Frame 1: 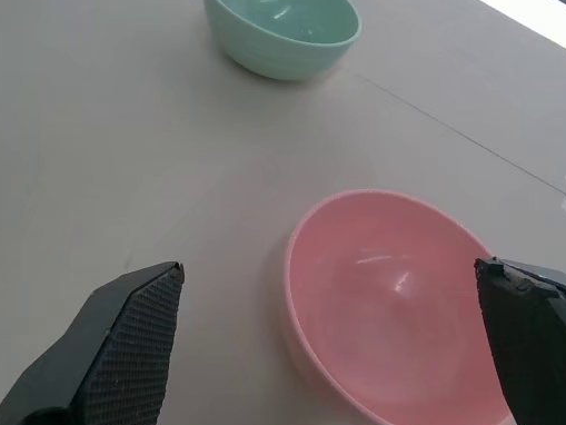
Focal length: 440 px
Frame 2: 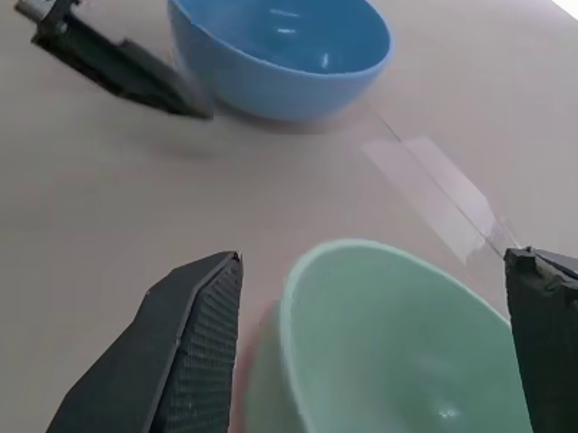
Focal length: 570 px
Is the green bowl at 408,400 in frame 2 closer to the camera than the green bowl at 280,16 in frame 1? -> yes
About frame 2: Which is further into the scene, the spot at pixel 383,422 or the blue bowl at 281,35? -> blue bowl at 281,35
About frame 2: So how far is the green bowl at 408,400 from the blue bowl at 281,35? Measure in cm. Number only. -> 24.5
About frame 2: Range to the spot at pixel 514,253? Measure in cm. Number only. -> 9.7
